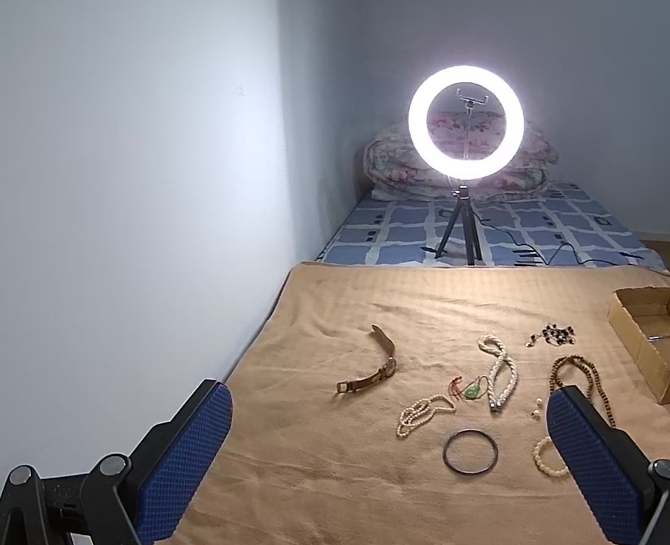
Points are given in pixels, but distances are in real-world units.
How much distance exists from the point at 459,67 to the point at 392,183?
2.312ft

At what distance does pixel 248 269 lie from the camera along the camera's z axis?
0.710m

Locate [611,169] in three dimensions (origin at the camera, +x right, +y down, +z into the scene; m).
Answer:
(1.422, -0.554, 1.557)

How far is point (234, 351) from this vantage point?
0.658m

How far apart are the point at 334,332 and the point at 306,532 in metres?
0.386

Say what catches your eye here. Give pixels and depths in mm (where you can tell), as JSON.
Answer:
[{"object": "small pearl strand", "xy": [423, 413]}, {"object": "lit ring light", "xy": [466, 123]}, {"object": "blue checked mattress", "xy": [539, 234], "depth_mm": 1048}, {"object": "black ring bangle", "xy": [469, 452]}, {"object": "tan blanket", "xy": [323, 537], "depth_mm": 344}, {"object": "brown strap watch", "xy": [390, 366], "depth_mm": 578}]

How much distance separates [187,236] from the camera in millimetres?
529

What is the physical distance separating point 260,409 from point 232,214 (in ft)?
1.078

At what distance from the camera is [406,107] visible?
1.715 m

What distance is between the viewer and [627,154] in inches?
58.66

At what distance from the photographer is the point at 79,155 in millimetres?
327

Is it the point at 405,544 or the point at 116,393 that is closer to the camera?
the point at 405,544

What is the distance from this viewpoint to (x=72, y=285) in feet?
1.093

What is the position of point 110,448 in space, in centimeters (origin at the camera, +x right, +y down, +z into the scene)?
(-27.7, 20.5, 36.4)

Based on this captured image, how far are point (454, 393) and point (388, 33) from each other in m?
1.704

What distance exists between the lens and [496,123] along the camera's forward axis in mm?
771

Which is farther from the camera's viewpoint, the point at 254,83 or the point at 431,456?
the point at 254,83

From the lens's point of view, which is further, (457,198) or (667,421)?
(457,198)
